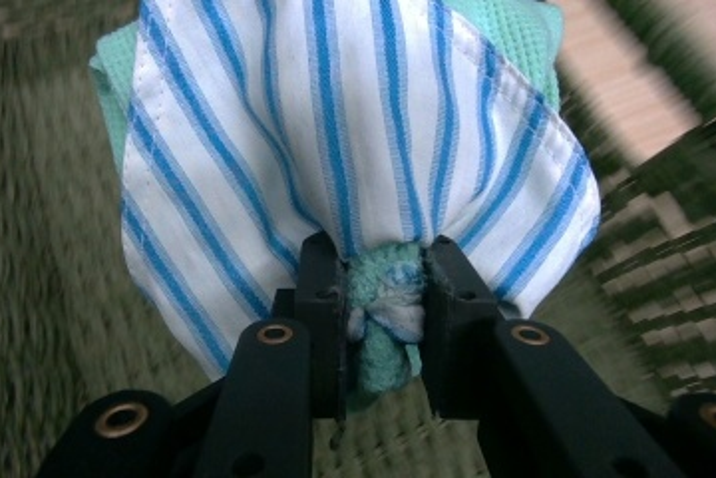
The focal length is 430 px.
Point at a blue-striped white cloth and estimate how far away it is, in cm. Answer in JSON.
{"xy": [337, 116], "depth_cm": 8.6}
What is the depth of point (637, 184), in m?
0.174
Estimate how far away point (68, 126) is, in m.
0.248
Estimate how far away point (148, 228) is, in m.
0.097
